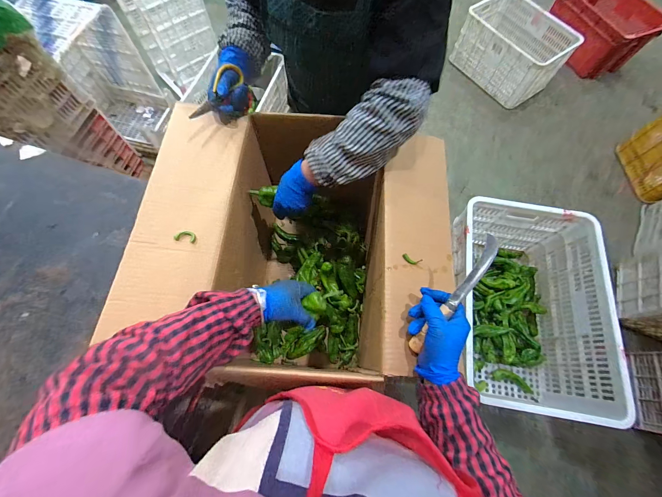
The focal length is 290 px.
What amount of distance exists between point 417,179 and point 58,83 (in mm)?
1428

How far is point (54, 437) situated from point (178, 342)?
0.432ft

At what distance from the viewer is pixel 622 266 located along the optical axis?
133.7 cm

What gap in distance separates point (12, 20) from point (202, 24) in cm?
83.4

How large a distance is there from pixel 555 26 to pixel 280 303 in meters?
2.039

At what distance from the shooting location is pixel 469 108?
5.360ft

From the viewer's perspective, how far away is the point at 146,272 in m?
0.471

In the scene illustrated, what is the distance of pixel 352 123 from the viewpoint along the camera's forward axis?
1.638ft

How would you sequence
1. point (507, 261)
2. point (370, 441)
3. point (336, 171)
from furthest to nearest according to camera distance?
point (507, 261)
point (336, 171)
point (370, 441)

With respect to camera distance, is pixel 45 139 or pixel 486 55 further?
pixel 486 55

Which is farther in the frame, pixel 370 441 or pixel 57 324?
pixel 57 324

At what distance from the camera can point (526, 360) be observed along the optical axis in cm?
101.1

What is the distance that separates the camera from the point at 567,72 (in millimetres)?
1576

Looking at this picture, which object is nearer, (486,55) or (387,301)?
(387,301)

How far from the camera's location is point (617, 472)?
112.9cm

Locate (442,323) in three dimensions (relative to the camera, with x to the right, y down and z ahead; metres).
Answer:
(0.159, 0.107, 0.411)

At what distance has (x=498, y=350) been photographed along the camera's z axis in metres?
1.024

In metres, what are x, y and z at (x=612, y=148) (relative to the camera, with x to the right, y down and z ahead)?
(1.410, -0.501, 1.436)

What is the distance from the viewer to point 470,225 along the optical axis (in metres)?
0.887

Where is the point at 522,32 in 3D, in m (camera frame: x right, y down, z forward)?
(1.093, -1.236, 1.643)

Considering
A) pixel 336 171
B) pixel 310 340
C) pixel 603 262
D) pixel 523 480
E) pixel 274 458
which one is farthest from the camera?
pixel 523 480

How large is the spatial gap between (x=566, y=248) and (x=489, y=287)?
0.267 meters

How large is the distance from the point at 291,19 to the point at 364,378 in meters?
0.641
